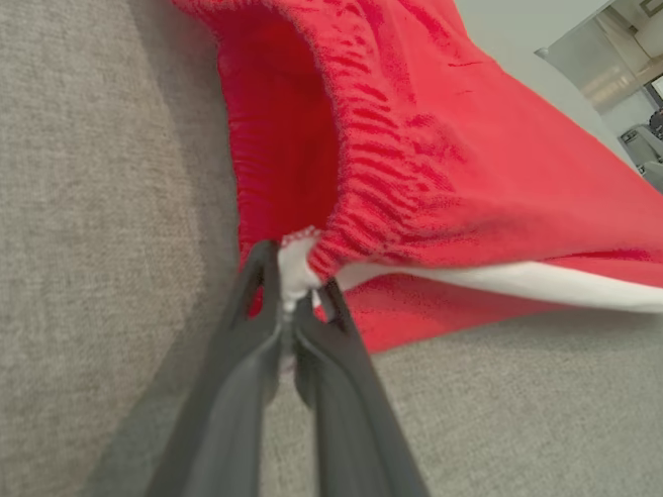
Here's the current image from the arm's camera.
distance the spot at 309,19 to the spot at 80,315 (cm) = 9
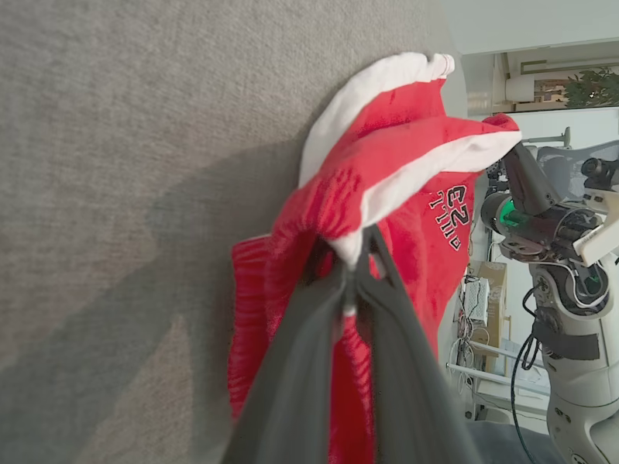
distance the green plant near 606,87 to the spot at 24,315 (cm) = 486
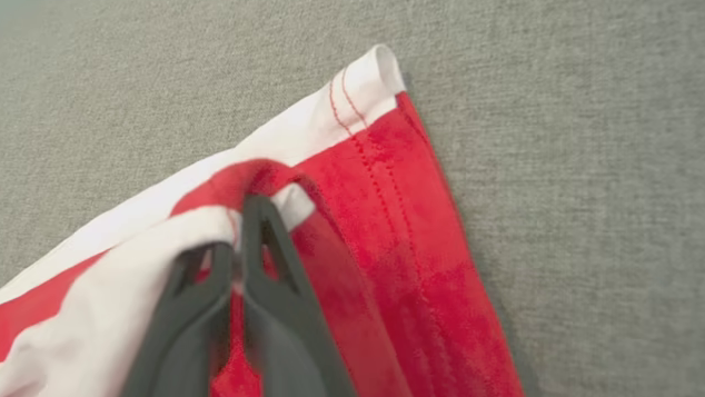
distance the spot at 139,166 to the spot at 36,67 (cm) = 14
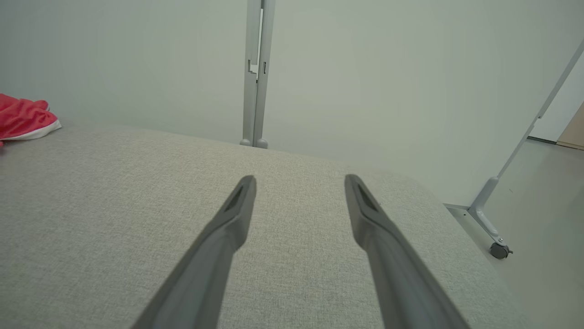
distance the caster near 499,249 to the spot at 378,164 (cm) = 54
